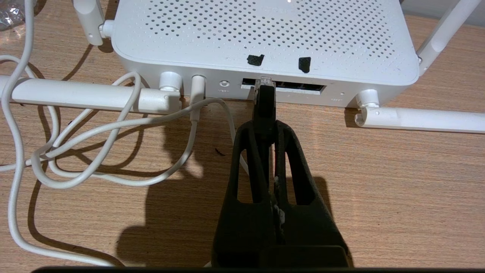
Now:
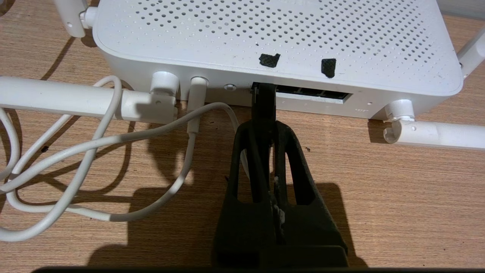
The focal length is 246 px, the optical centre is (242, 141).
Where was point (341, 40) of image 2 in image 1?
[315, 41]
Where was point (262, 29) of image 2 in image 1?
[249, 34]
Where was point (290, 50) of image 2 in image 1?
[272, 51]
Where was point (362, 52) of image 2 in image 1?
[333, 51]
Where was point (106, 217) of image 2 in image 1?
[128, 184]
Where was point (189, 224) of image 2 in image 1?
[191, 190]
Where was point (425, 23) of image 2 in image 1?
[389, 24]
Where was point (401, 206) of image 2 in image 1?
[365, 178]
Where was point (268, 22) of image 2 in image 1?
[254, 28]
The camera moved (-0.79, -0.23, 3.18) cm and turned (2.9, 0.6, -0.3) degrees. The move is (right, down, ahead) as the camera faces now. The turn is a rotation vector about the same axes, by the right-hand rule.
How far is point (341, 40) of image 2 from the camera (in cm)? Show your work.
Same point in image 1: (315, 41)
Lens distortion: small
Corrected for the turn = (315, 41) rotated by (-2.9, -0.6, 0.3) degrees = (311, 56)
Shift in x = 311 - 341 = -30 px
Pixels from centre = 311 - 242 = 69 px
Depth = (focal length * move right - pixels from centre * move ahead) / shift = (246 * (-0.79) - 69 * 3.18) / (-30) = (-194.34 - 219.42) / (-30) = -413.76 / (-30) = 13.8 cm
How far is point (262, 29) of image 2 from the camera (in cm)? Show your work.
Same point in image 1: (249, 34)
Lens distortion: small
Corrected for the turn = (249, 34) rotated by (-2.9, -0.6, 0.3) degrees = (247, 49)
Shift in y = 49 - 29 = 20 px
Pixels from centre = 49 - 141 = -92 px
Depth = (focal length * move down - pixels from centre * move ahead) / shift = (246 * (-0.23) - (-92) * 3.18) / 20 = (-56.58 - (-292.56)) / 20 = 235.98 / 20 = 11.8 cm
